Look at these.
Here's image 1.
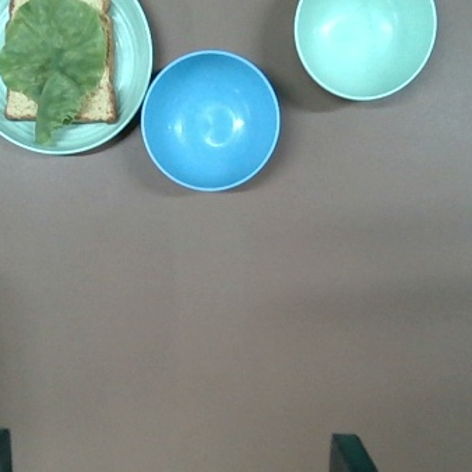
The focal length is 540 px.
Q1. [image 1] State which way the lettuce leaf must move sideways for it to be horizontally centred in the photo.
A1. right

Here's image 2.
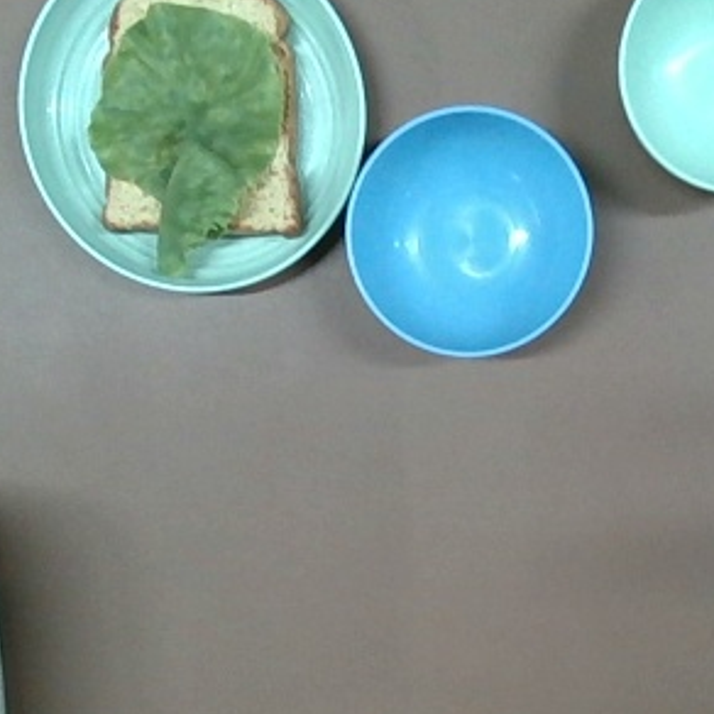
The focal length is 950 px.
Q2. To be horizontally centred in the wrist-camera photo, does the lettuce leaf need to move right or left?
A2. right

